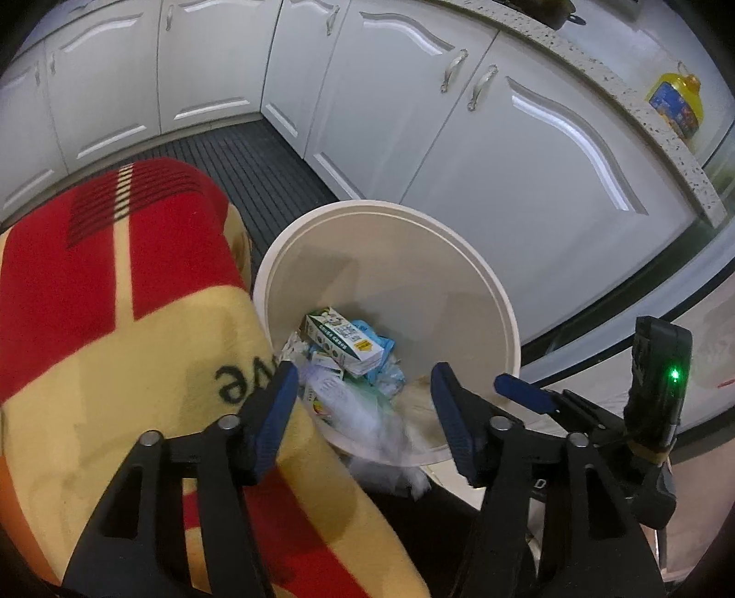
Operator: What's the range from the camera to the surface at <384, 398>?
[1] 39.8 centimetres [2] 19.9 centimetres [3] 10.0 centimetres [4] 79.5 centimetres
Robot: 1
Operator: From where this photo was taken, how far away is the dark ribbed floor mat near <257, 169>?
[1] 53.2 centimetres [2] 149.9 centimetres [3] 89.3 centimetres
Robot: 3
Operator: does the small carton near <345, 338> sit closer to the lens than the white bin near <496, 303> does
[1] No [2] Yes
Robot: 1
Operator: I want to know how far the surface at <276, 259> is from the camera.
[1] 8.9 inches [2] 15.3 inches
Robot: 1
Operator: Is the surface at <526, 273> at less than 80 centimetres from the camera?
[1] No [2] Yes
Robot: 2
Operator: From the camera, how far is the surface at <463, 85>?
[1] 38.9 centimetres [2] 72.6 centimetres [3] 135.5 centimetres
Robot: 1
